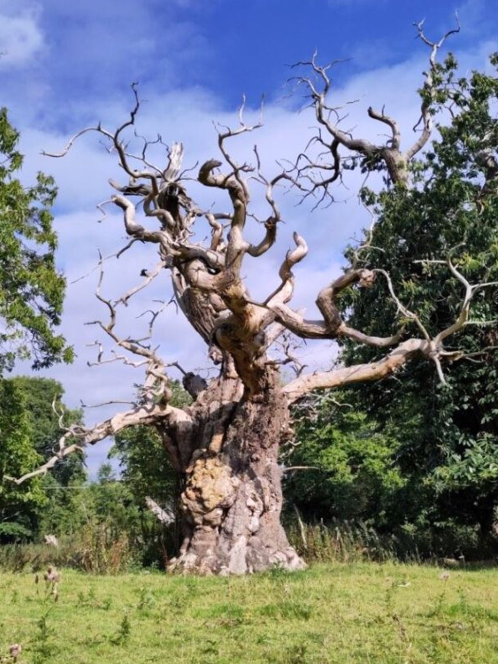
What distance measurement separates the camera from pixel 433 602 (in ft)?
22.8

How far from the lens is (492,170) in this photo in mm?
13289

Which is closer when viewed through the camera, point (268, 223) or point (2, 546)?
point (268, 223)

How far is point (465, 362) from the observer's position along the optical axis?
1247 cm

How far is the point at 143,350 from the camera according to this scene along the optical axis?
13008mm

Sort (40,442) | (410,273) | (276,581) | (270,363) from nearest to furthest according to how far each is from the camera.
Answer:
(276,581)
(270,363)
(410,273)
(40,442)

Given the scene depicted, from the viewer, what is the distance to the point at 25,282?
13.8 m

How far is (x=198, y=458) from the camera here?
39.3 feet

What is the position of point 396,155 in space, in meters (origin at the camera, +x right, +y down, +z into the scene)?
(3.20, -3.83, 15.50)

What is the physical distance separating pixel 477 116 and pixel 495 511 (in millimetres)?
7150

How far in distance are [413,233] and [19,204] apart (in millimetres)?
7486

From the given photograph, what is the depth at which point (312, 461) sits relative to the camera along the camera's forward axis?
1936 centimetres

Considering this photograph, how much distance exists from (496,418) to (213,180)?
21.0 ft

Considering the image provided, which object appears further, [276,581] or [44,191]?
[44,191]

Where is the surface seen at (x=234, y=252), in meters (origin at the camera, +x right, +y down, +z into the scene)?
(-0.19, -1.00, 9.05)

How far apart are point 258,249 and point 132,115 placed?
3.57m

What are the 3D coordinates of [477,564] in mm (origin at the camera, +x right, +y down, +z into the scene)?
(3731, 3794, 11656)

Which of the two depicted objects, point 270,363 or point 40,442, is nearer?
point 270,363

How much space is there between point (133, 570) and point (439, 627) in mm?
7279

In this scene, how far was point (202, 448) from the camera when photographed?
39.7 ft

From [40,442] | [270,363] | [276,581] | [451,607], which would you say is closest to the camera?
[451,607]

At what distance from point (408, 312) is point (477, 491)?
12.5 ft

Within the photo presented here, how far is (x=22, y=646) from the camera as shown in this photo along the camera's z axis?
538cm
